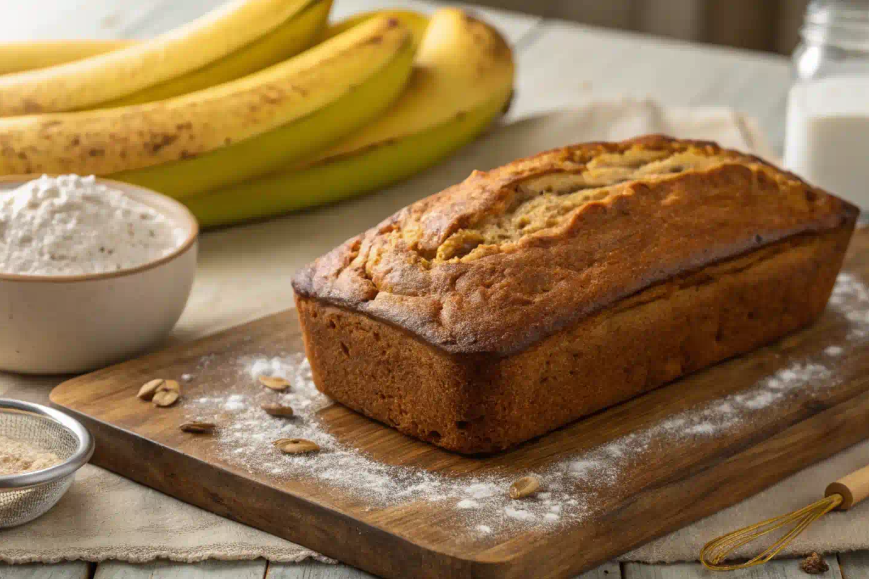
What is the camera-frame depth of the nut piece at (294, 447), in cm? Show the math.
Opposite edges: (274, 447), (320, 447)
Real size parallel to the image plane ~ 2.1 cm
Size in pixels = 320 - 274 = 46 px
Focal length ~ 3240 px
Depth = focal length * real size / size in pixels = 3240 * 2.1 / 46 = 147.9 cm
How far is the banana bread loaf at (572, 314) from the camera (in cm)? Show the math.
Opposite edges: (316, 385), (814, 186)
Real size parallel to the image plane ~ 25.4 cm
Size in pixels = sqrt((814 - 316)**2 + (385 - 186)**2) = 536 px
Depth = focal length * real size / size in pixels = 3240 * 25.4 / 536 = 153.5 cm
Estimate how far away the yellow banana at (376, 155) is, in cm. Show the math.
Opposite edges: (204, 226), (478, 18)
Real size parallel to the image plane ~ 19.2 cm
Size in pixels = sqrt((478 - 204)**2 + (226 - 18)**2) = 344 px
Depth = focal length * real size / size in pixels = 3240 * 19.2 / 344 = 180.8 cm
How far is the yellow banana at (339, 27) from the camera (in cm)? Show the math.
Opposite edges: (330, 25), (427, 27)
Real size parallel to the image plane ~ 5.6 cm
Size in pixels = sqrt((427 - 330)**2 + (27 - 25)**2) = 97 px
Depth = focal length * real size / size in pixels = 3240 * 5.6 / 97 = 187.1 cm
